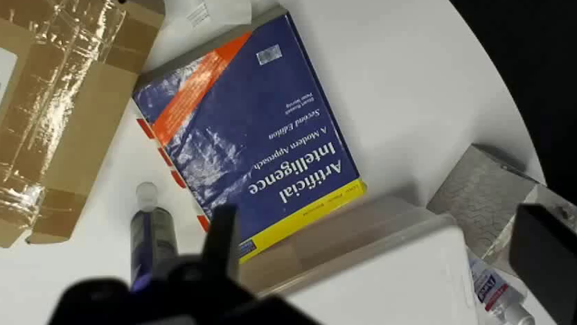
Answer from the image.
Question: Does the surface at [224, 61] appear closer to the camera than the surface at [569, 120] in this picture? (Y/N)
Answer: Y

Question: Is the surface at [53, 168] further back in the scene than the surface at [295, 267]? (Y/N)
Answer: N

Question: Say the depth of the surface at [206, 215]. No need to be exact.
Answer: 583 millimetres

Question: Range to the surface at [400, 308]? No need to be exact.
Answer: 596 millimetres

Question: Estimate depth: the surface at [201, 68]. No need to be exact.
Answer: 515 millimetres

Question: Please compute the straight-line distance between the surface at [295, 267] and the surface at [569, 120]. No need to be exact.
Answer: 1504 millimetres

